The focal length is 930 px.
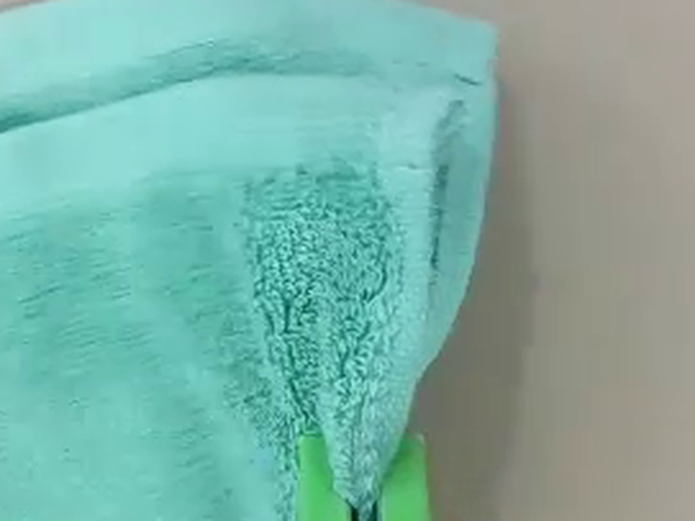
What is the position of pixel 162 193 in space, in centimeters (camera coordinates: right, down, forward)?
(-3.5, -1.2, 17.2)

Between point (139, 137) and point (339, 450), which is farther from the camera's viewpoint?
point (139, 137)

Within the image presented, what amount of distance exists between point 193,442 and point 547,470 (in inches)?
3.21

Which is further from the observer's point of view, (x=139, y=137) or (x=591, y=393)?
(x=591, y=393)

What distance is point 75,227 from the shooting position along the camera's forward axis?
0.176 meters

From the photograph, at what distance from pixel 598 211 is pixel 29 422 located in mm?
129

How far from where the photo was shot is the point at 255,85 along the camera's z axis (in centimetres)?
17.1

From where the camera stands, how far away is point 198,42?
0.578ft

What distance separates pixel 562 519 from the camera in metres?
0.207

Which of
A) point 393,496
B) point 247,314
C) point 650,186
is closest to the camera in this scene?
point 393,496

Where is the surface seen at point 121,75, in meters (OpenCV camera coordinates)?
(-0.044, -0.036, 0.176)

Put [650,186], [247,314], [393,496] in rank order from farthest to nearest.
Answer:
[650,186] → [247,314] → [393,496]

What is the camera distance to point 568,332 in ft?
0.656

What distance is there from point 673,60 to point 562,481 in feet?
0.320

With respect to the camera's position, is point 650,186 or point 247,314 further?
point 650,186

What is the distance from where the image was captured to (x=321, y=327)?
0.481ft

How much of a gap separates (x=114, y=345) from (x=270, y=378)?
0.034 m

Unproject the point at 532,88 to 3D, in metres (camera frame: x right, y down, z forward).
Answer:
(0.039, -0.036, 0.191)

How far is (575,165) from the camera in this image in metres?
0.193

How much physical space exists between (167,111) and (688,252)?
0.376 ft

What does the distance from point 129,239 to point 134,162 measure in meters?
0.015

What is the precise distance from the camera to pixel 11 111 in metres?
0.179

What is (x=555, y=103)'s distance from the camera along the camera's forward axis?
191mm
